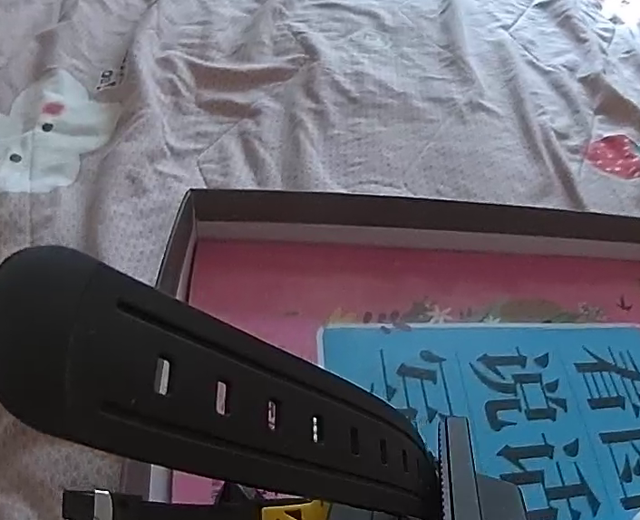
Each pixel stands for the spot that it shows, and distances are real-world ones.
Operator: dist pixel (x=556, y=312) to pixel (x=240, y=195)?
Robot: 162 millimetres.
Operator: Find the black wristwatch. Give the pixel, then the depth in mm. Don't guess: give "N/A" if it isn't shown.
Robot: (x=188, y=382), 62 millimetres
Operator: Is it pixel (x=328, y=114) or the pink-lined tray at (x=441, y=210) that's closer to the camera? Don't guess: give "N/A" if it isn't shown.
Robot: The pink-lined tray at (x=441, y=210).
